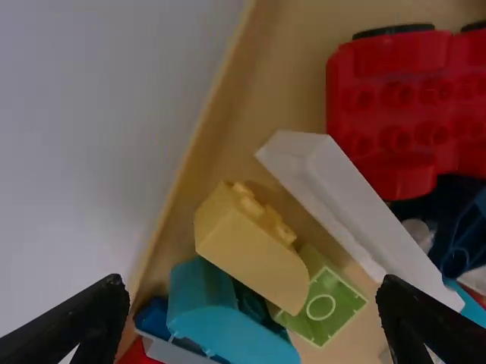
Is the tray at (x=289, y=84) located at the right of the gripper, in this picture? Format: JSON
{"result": true}
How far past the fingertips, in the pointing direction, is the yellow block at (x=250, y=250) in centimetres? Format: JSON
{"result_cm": 1}
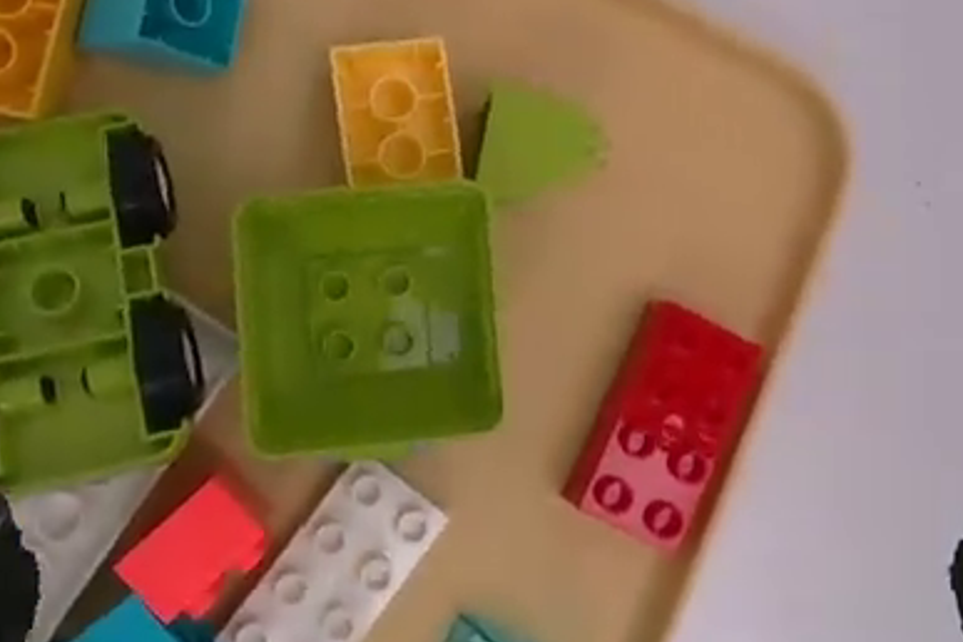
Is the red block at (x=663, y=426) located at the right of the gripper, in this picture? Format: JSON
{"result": true}
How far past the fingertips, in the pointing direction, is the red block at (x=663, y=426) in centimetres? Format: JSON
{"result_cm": 15}
